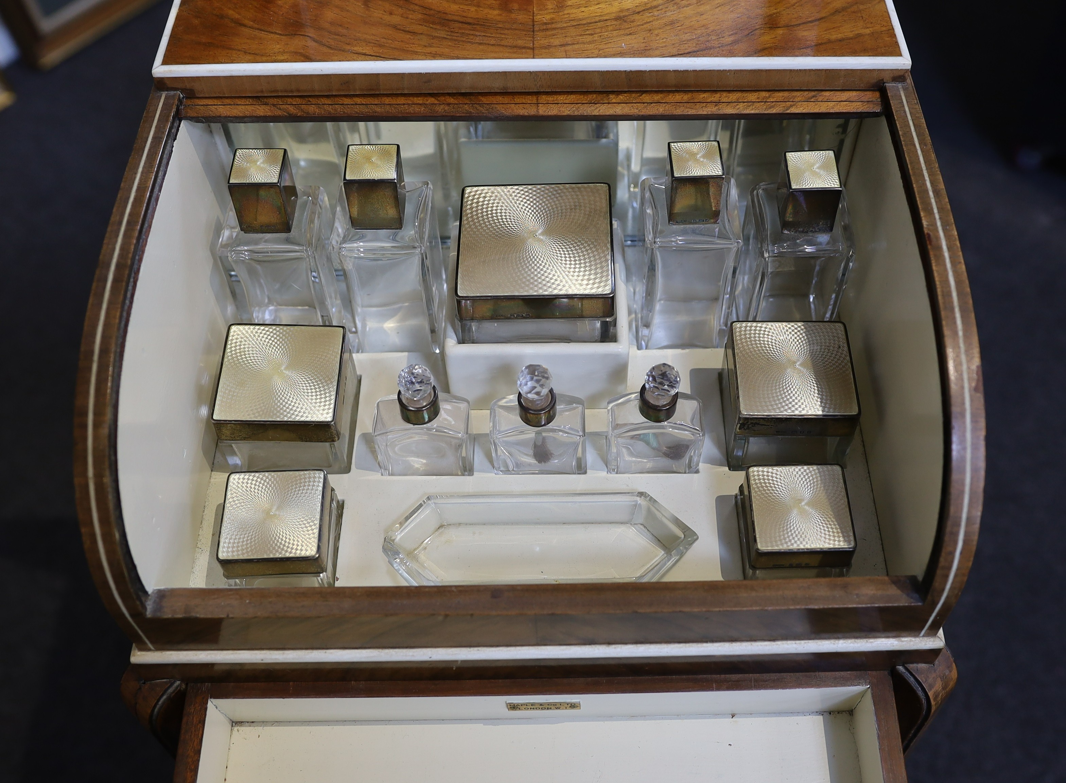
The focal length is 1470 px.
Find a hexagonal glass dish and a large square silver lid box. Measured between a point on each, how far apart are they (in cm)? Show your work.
Hexagonal glass dish: at (537, 539), depth ≈ 86.8 cm
Large square silver lid box: at (536, 263), depth ≈ 87.2 cm
Difference in the image plane ≈ 16.3 cm
Depth difference = 87.2 − 86.8 = 0.4 cm
Total distance = √(difference in the image plane² + depth difference²) = √(16.3² + 0.4²) = 16.3 cm
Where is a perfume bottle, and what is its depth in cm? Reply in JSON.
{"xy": [388, 252], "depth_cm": 89.0}
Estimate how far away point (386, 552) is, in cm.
84.9
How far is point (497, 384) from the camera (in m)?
0.902
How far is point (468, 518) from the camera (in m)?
0.872
